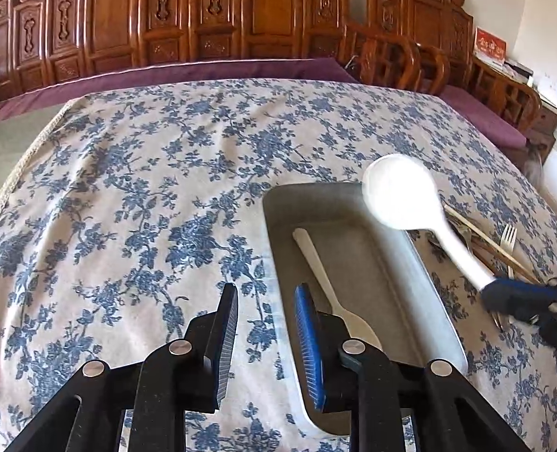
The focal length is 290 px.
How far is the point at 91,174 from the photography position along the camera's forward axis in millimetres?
331

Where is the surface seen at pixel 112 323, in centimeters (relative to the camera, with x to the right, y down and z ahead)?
(-14.0, 8.4, 20.8)

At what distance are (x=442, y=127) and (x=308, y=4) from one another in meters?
0.900

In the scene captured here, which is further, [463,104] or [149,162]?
[463,104]

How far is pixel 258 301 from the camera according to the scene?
0.793 ft

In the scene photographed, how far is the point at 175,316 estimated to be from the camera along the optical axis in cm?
22.2

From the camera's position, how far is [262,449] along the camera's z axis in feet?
0.518

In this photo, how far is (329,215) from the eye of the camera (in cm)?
29.7

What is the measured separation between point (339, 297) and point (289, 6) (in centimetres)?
125.4

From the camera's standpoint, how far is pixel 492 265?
0.291 meters

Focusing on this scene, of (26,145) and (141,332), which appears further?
(26,145)

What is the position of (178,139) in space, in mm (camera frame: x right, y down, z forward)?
(-148, -128, 400)

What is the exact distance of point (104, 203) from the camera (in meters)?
0.301

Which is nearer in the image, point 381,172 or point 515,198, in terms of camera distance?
point 381,172

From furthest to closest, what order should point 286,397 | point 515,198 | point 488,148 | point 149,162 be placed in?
point 488,148
point 515,198
point 149,162
point 286,397

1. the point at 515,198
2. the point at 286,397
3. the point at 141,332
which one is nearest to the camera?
the point at 286,397

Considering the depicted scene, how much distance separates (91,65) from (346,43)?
1152 millimetres

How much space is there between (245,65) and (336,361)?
3.746 feet

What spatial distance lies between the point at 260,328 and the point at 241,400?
6.2cm

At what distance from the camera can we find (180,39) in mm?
993

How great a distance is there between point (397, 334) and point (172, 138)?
0.393 meters

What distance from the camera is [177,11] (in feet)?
3.011

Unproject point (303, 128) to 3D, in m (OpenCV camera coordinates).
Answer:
(0.042, -0.159, 0.455)
